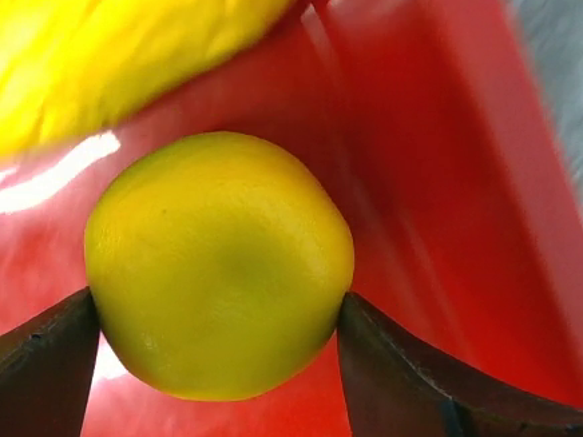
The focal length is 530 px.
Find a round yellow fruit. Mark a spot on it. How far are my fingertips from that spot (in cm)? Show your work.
Where the fingertips would meet: at (216, 304), depth ≈ 14.9 cm
Round yellow fruit: at (219, 261), depth ≈ 12.2 cm
Ahead = object depth - fingertip depth = 12.2 - 14.9 = -2.7 cm
Right of the fingertips ≈ 0.2 cm
Down from the fingertips ≈ -1.3 cm
Distance = sqrt(ahead^2 + right^2 + down^2) = sqrt((-2.7)^2 + 0.2^2 + (-1.3)^2) = 3.0 cm
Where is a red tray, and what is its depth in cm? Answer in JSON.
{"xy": [395, 84], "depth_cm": 13.7}
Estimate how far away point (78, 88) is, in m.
0.13
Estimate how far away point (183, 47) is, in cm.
13.5
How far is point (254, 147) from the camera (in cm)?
12.4
